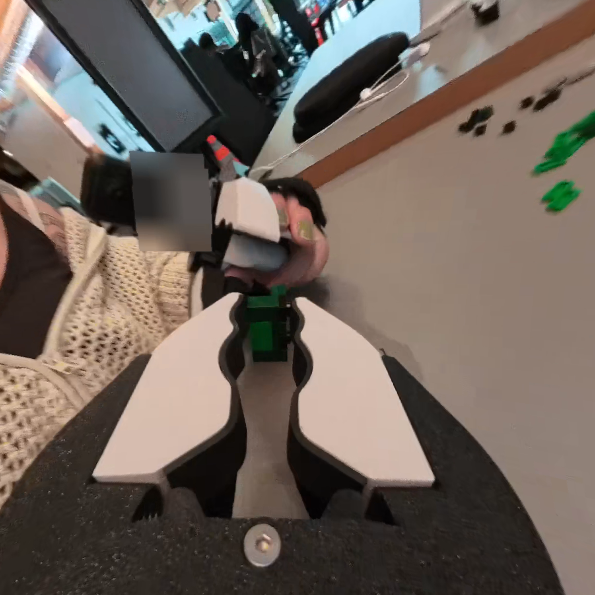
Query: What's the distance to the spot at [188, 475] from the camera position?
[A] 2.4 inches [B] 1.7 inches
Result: [A] 2.4 inches
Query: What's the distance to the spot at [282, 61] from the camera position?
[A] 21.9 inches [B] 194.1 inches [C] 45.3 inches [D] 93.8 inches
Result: [B] 194.1 inches
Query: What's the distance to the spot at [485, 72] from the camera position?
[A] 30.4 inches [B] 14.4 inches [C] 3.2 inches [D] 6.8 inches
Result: [B] 14.4 inches
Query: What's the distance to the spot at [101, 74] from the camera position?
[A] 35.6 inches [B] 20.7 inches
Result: [B] 20.7 inches
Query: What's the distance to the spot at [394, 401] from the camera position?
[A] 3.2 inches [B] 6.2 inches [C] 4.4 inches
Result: [A] 3.2 inches
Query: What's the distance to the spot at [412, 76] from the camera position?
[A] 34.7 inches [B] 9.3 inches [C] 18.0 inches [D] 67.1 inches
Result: [C] 18.0 inches
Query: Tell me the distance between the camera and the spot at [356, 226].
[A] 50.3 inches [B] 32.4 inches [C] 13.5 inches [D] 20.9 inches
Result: [C] 13.5 inches
